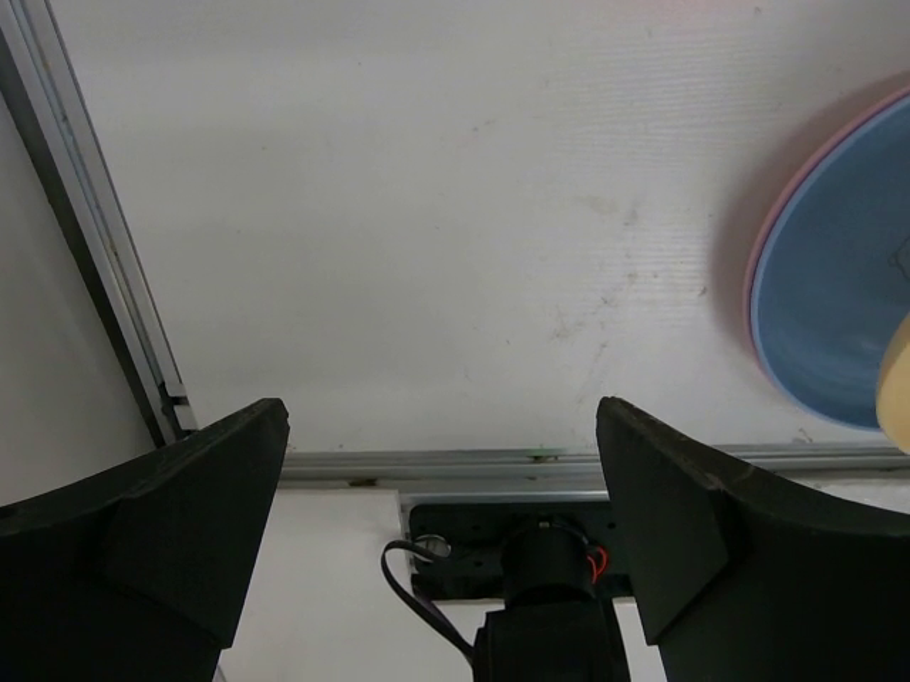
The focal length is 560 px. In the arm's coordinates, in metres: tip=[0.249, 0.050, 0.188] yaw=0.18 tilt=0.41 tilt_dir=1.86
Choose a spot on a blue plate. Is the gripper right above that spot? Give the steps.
Blue plate: at (829, 301)
Where the gripper would land: (463, 229)
Offset right in the picture ≈ 0.205 m
Offset up in the picture ≈ -0.036 m
Picture right, in the arm's axes = (cos(yaw), sin(yaw)) = (cos(0.18), sin(0.18)) = (0.984, 0.179)
Picture up, in the arm's axes = (-sin(yaw), cos(yaw)) = (-0.179, 0.984)
Move = offset right × picture right + offset up × picture up = 0.205 × (0.984, 0.179) + (-0.036) × (-0.179, 0.984) = (0.208, 0.001) m
Target = tip + move = (0.249, 0.050) + (0.208, 0.001) = (0.457, 0.051) m
Length of the move = √(0.208² + 0.001²) = 0.208 m
Lined up (within 0.02 m)? 0.208 ≥ 0.02, so no
